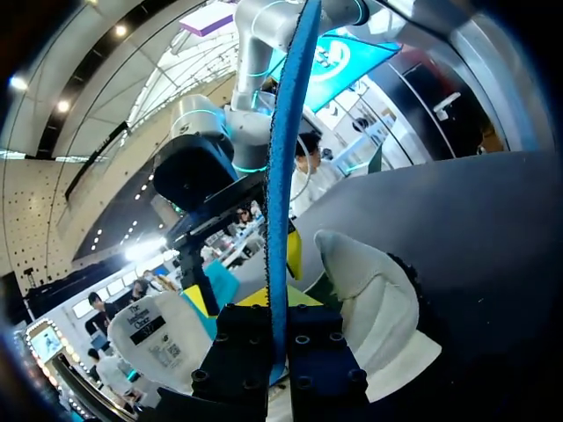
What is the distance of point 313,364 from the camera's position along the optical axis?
0.051m

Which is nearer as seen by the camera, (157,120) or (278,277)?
(278,277)

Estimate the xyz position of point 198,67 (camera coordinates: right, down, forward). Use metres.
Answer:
(-2.350, -4.272, 3.701)

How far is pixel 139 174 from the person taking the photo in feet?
17.142

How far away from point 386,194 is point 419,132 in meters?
1.575

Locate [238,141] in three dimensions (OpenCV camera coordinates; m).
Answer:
(-0.073, -0.132, 0.308)

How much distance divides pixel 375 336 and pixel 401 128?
2102 millimetres

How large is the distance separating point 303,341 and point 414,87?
202.7 cm

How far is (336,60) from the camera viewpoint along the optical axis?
0.976 metres

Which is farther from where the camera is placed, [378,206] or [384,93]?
[384,93]

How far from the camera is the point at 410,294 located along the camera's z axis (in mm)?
84

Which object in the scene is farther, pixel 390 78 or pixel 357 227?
pixel 390 78

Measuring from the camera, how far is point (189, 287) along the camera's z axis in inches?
6.33

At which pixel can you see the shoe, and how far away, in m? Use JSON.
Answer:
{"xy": [373, 298], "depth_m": 0.074}

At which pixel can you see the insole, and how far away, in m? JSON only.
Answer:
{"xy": [281, 176], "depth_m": 0.058}

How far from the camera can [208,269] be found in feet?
1.962

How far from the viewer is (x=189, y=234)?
0.190 meters

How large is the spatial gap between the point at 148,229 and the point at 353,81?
7.379 m

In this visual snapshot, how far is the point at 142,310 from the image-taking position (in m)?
0.105
